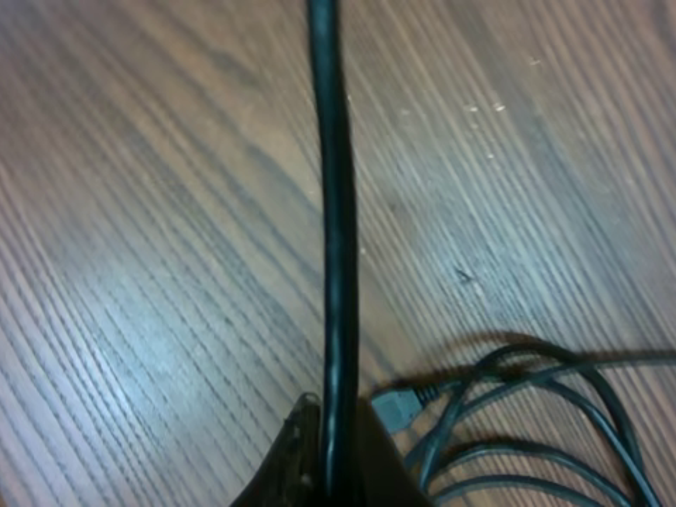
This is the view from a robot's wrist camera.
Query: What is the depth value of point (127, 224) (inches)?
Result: ~7.9 inches.
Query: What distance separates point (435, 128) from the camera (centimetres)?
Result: ~18.6 centimetres.
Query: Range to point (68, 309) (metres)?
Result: ~0.205 metres.
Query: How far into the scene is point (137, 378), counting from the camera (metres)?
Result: ~0.202 metres.
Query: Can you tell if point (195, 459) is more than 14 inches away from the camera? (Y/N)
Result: N.
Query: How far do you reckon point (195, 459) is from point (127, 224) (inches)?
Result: ~4.2 inches.
